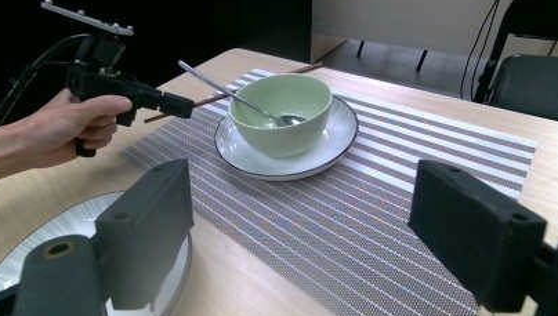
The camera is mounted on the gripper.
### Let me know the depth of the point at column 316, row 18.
~1.752 m

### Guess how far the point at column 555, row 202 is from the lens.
~0.287 m

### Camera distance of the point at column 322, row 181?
~0.343 m

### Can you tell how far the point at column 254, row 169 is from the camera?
~0.360 m

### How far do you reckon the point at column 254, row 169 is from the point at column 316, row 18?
~1.641 m

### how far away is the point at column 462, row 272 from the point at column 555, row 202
~0.298 m

